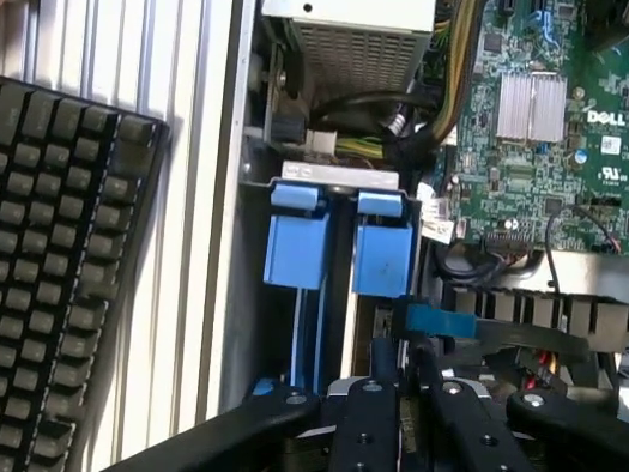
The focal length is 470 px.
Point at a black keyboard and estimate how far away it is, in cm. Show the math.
Location: (72, 164)
Endpoints: (76, 98), (76, 454)
Apparent span = 454 − 98 = 356 px
True span ≈ 24.5 cm
Depth = focal length × true span ÷ apparent span = 470 × 24.5 ÷ 356 = 32.3 cm
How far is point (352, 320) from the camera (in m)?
0.189
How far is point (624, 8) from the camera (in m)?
0.254
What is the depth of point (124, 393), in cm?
34.7
